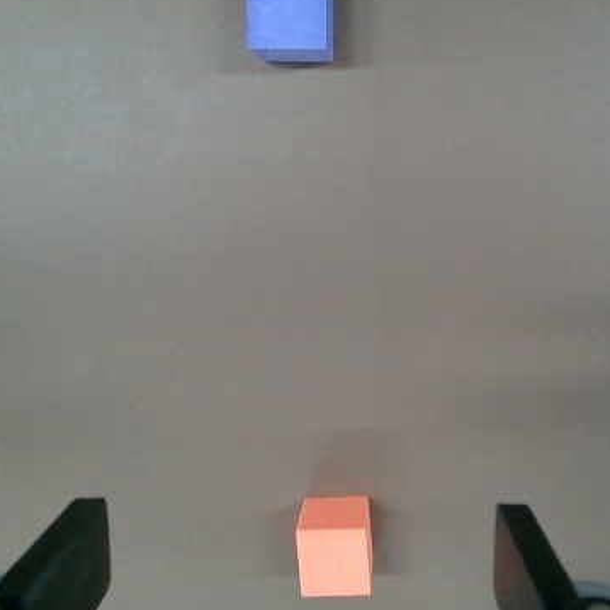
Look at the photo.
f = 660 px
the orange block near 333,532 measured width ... 2.5 inches
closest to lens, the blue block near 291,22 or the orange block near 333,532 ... The blue block
